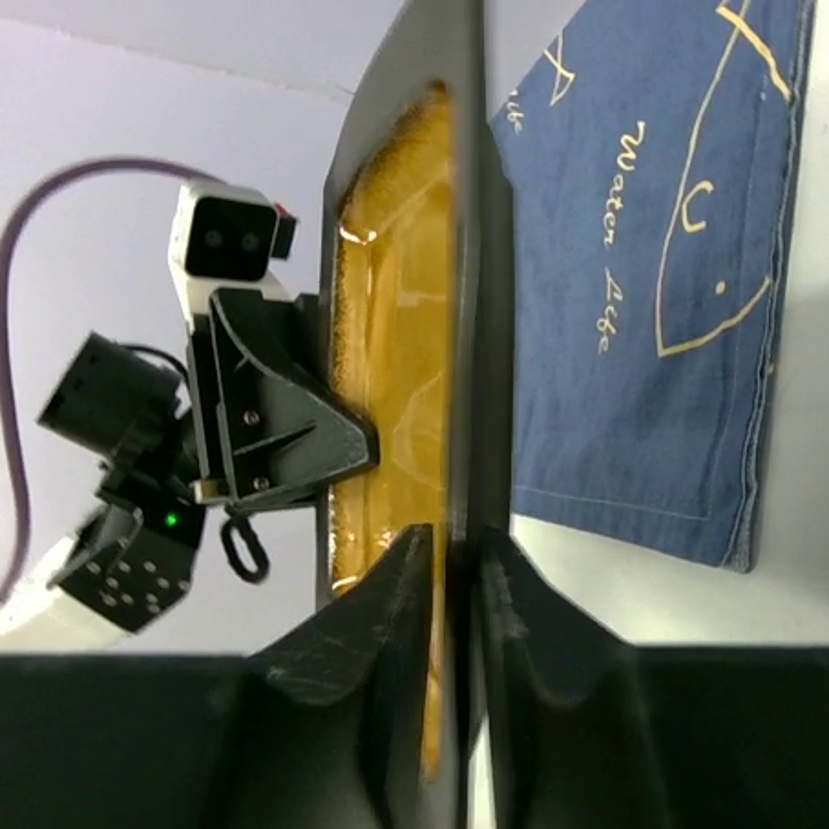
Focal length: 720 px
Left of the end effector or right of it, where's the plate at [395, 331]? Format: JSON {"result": "left"}
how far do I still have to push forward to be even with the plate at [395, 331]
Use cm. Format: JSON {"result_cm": 10.7}
